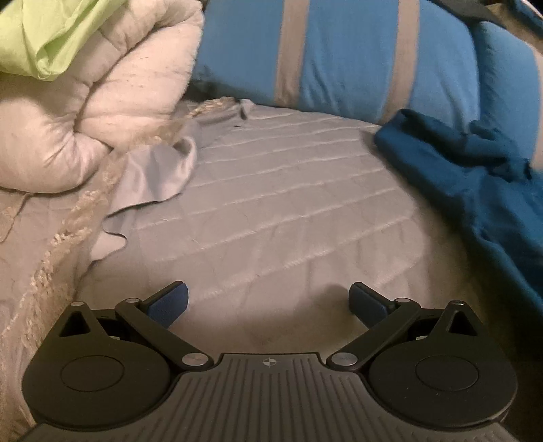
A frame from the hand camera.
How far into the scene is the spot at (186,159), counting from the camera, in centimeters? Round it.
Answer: 25
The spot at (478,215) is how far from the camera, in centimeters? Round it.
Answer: 17
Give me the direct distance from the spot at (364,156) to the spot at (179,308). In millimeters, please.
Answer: 288
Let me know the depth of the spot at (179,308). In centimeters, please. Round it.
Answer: 12
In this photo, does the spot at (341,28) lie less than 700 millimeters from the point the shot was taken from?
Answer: yes
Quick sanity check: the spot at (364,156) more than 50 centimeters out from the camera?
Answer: no
